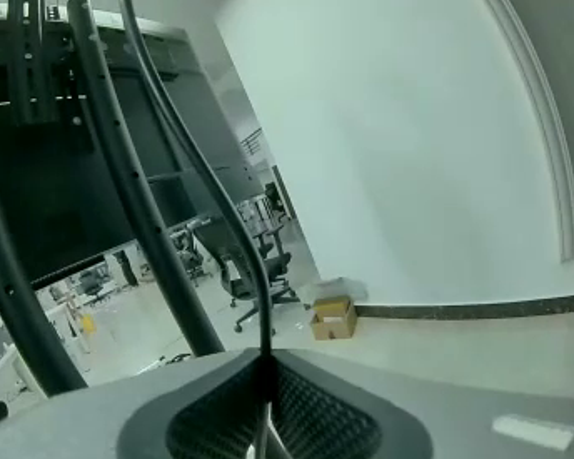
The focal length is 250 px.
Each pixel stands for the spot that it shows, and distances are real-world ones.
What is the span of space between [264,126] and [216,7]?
99.8 centimetres

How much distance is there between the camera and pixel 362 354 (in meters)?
1.273

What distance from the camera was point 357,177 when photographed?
130.7 cm

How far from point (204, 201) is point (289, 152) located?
1096 millimetres

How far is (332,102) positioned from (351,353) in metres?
1.355

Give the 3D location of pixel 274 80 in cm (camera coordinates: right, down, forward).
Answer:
(-6.2, -89.7, 139.1)

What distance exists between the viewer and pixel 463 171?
0.986 meters

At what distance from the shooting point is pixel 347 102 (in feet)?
3.896

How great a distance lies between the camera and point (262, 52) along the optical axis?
1360 millimetres

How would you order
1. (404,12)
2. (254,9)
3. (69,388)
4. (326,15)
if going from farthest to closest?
(254,9)
(326,15)
(404,12)
(69,388)

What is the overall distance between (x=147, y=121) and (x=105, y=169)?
18.9cm

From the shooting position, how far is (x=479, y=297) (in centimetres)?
111.1

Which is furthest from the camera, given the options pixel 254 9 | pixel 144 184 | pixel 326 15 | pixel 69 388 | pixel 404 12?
pixel 254 9

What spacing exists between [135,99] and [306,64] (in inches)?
41.99

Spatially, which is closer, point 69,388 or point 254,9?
point 69,388

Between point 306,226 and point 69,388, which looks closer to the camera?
point 69,388

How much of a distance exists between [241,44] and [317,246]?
1.436 m

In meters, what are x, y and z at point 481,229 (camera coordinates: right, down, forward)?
(0.886, 0.000, 1.015)

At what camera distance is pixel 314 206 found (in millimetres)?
1544

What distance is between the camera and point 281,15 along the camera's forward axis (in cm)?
119.0

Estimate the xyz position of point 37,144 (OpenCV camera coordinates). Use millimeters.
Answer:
(-386, -136, 274)

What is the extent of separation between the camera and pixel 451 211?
107.7cm

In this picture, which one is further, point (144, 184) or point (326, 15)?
point (326, 15)
